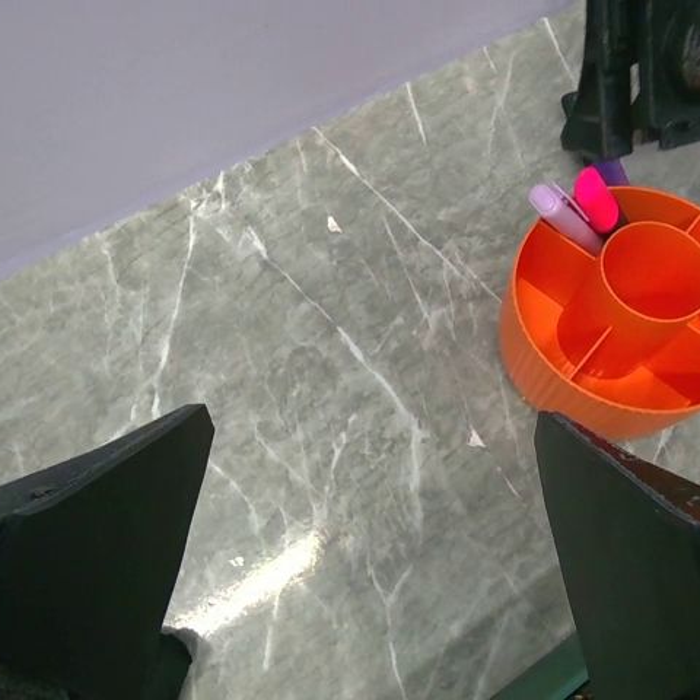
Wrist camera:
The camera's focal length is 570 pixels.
Nudging the marker at [560, 212] sideways with fingers on its right side in the camera's view: toward the gripper or away from the gripper? -> toward the gripper
From the camera's view, does the marker at [560, 212] add to the count of things on the gripper's left side? -> no
